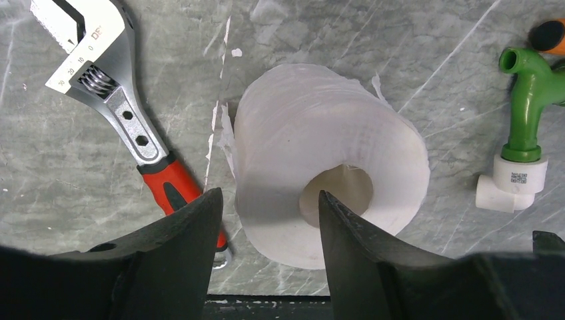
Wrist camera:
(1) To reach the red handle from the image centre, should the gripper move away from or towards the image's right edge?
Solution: away from
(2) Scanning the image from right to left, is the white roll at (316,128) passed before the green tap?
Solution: no
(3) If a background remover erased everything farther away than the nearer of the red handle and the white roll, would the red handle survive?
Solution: no
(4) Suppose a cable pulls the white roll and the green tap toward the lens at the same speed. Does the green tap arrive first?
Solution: no
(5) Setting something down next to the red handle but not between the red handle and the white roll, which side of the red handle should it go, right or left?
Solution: left
